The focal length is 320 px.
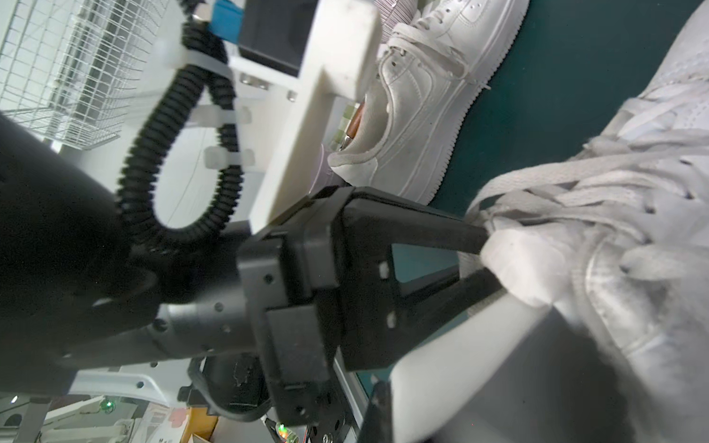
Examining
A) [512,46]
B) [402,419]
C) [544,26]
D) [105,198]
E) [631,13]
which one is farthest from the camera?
[512,46]

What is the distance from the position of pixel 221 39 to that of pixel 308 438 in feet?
1.319

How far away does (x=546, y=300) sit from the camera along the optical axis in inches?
3.29

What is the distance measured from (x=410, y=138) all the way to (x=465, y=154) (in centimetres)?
6.3

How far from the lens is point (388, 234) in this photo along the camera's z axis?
11.8 centimetres

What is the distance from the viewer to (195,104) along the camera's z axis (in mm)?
124

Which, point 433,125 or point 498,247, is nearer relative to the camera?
point 498,247

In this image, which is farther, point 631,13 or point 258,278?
point 631,13

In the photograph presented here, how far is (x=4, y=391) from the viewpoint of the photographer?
0.414ft

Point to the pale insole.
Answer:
(455, 374)

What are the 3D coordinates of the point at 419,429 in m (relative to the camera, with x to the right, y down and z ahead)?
(0.013, 0.039, 0.064)

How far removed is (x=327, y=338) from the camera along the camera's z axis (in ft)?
0.355

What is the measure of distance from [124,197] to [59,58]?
0.482 m

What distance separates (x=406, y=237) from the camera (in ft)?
0.395

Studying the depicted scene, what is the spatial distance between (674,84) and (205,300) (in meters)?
0.225

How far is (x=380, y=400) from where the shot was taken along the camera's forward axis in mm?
71

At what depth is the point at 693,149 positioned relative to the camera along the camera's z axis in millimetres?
101

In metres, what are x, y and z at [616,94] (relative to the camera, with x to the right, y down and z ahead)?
(0.189, -0.086, 0.214)
